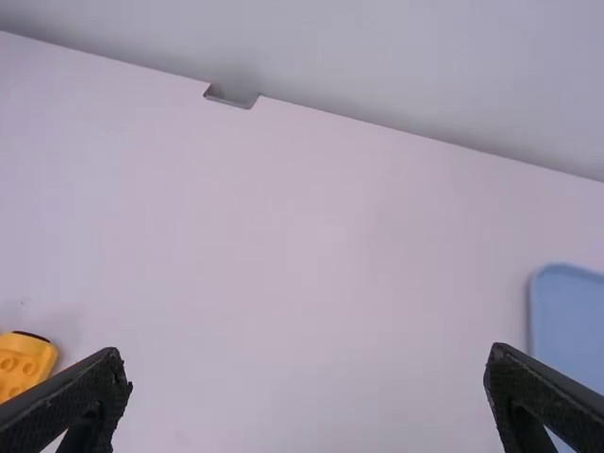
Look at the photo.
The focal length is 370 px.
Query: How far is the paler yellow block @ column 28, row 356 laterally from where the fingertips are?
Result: left 195 mm
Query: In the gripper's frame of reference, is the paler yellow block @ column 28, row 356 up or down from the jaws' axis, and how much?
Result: down 119 mm
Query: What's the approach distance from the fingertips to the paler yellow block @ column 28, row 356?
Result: about 122 mm
